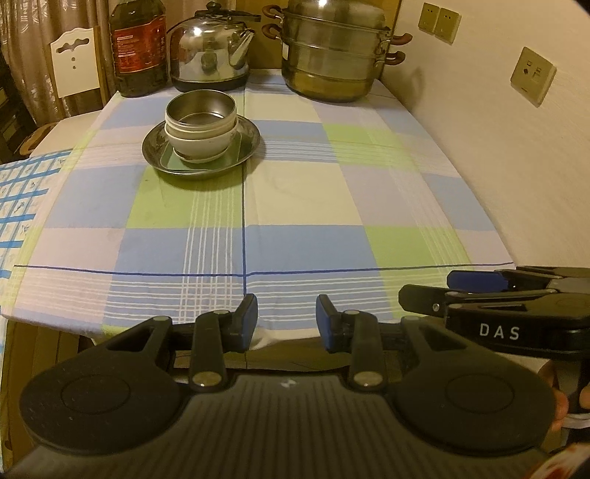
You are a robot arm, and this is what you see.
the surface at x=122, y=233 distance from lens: 14 in
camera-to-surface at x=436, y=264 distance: 14 in
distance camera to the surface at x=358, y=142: 22 in
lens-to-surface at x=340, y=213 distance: 16 in
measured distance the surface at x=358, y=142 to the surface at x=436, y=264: 12 in
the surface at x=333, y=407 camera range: 2 in
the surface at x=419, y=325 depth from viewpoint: 3 in
